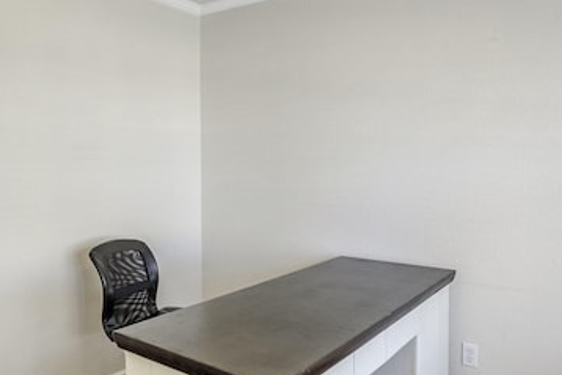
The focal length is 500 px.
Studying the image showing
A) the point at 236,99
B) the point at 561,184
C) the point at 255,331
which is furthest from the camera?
the point at 236,99

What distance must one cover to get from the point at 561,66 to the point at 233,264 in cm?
230

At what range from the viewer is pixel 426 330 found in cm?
242

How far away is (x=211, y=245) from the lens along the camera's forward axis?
12.0 feet

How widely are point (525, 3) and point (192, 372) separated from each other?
2313 millimetres

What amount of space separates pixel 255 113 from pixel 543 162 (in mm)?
1748

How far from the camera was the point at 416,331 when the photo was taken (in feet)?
7.57

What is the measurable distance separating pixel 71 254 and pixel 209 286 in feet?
3.81

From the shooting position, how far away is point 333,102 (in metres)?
3.08

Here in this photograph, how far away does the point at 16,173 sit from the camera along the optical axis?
2.49m

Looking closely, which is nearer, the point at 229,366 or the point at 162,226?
the point at 229,366

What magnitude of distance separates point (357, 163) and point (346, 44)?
73cm

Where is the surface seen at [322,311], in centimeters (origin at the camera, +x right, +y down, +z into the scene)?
(15, 46, 191)

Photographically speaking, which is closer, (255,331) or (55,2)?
(255,331)

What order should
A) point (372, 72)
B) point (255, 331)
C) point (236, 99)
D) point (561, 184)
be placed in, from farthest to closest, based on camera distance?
point (236, 99), point (372, 72), point (561, 184), point (255, 331)

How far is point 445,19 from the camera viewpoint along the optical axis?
271 centimetres

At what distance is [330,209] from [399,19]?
3.88 ft

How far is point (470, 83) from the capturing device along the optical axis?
8.72 ft

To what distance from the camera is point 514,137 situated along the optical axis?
2.56 m

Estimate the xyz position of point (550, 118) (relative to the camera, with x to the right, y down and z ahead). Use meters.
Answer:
(1.29, -0.34, 2.48)

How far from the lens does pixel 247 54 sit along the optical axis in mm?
3415

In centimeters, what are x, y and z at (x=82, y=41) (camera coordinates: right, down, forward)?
(-116, -85, 278)

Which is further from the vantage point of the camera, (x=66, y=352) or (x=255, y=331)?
(x=66, y=352)
